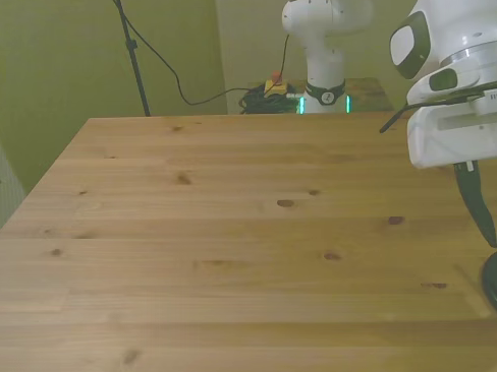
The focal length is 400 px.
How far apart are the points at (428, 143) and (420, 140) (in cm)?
1.0
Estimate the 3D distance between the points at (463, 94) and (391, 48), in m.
0.166
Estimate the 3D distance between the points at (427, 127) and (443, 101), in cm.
3.5
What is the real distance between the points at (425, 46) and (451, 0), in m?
0.064
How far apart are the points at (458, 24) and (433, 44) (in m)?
0.047
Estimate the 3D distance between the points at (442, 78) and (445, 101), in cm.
2.6
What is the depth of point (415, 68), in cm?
55.4
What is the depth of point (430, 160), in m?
0.460
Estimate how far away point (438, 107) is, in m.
0.464
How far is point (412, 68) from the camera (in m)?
0.556
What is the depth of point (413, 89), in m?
0.482
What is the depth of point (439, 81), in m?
0.459
